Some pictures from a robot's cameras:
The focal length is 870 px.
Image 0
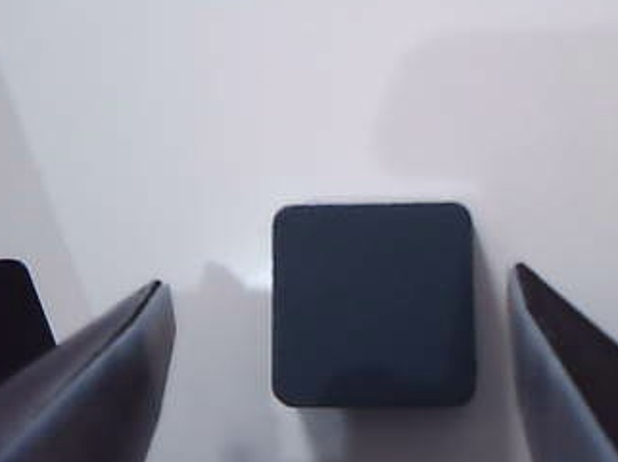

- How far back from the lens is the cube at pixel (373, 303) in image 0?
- It's roughly 139 mm from the lens.
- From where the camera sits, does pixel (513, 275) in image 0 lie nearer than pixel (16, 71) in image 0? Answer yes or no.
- yes
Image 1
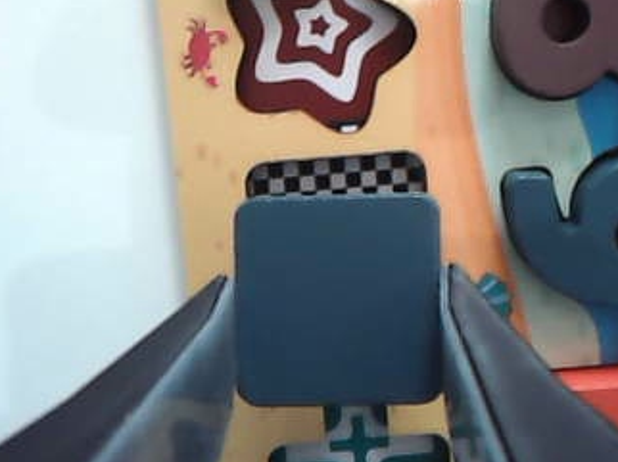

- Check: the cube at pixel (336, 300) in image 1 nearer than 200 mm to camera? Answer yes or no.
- yes
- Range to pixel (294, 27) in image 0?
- The depth is 155 mm.
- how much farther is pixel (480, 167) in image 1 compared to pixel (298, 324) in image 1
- I'd say 25 mm.
